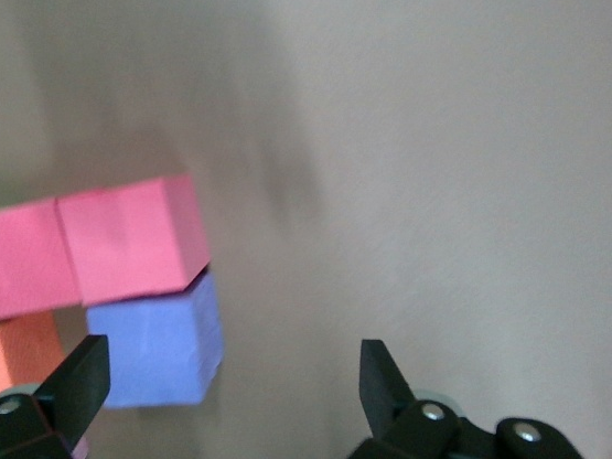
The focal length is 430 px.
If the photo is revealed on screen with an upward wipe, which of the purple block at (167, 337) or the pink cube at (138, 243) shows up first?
the purple block

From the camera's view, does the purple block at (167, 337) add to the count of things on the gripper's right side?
no

